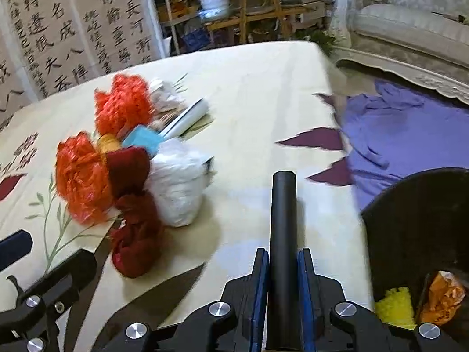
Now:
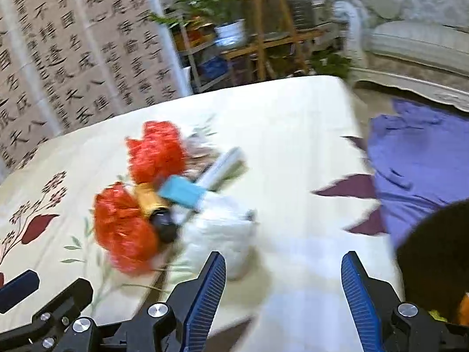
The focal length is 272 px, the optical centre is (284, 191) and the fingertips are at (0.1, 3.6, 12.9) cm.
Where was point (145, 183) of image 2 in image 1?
[109, 134]
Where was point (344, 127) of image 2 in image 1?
[316, 86]
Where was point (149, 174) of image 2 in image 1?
[113, 126]
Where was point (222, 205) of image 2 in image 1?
[178, 148]
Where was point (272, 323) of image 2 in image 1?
[222, 273]
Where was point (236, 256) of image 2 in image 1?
[186, 200]
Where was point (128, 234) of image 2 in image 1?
[84, 180]
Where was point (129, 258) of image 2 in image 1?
[84, 206]
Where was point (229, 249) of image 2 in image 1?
[180, 193]
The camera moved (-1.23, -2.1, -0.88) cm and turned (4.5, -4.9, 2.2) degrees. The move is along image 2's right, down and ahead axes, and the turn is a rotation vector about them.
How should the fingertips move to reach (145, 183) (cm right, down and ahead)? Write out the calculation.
Same point in image 1: (109, 134)
Lens distortion: too large to triangulate
Depth ~ 22.6 cm
Right of the camera ~ -12.8 cm
Down from the camera ~ -0.7 cm
Offset = (right, down, depth) - fingertips = (-12.8, -0.7, 22.6) - (0.1, 3.6, 12.9) = (-12.9, -4.3, 9.7) cm
Between the fingers? no
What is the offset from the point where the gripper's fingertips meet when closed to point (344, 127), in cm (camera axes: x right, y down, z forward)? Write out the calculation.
Same point in image 1: (316, 86)
Lens distortion: too large to triangulate
Depth ~ 27.2 cm
Right of the camera ~ 6.2 cm
Down from the camera ~ -6.6 cm
Offset = (right, down, depth) - fingertips = (6.2, -6.6, 27.2) - (0.1, 3.6, 12.9) = (6.1, -10.2, 14.3) cm
Between the fingers? no
